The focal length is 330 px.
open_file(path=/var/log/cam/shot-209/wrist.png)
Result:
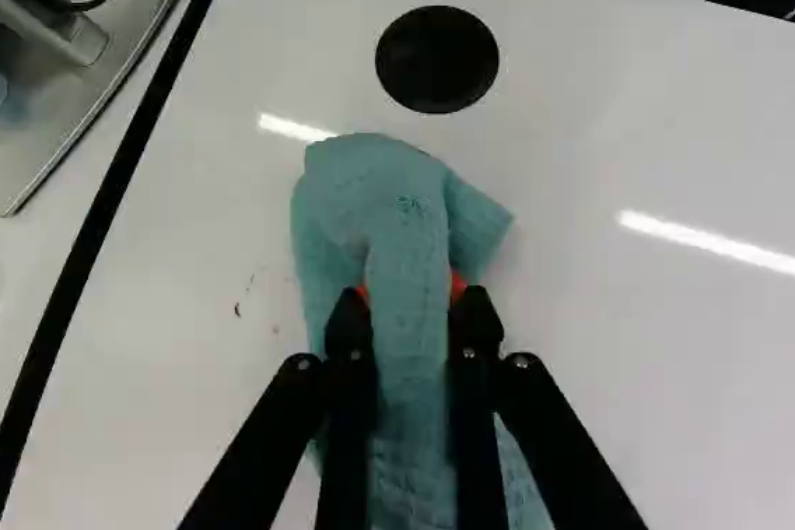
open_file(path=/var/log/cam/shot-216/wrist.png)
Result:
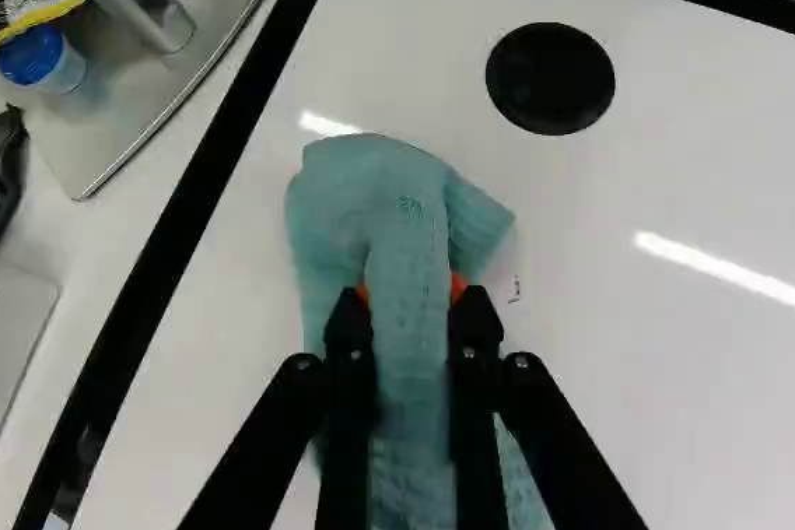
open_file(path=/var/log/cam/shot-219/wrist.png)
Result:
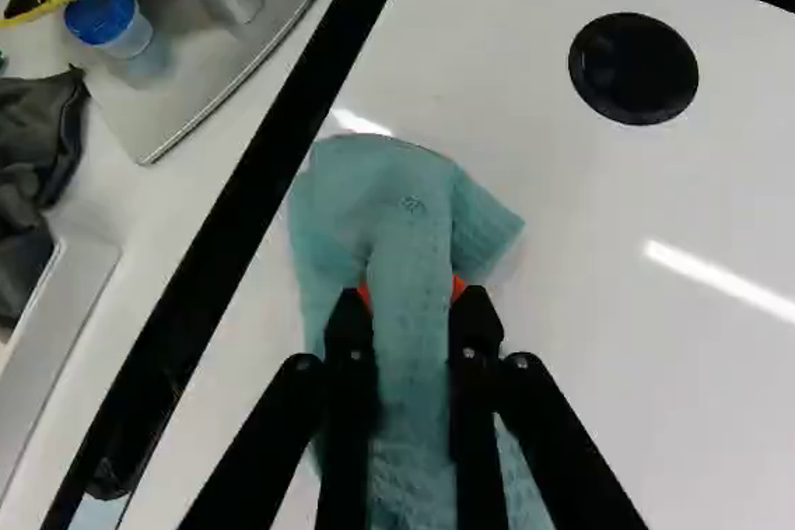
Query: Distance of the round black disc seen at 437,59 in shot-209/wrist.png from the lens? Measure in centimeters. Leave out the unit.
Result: 24.1
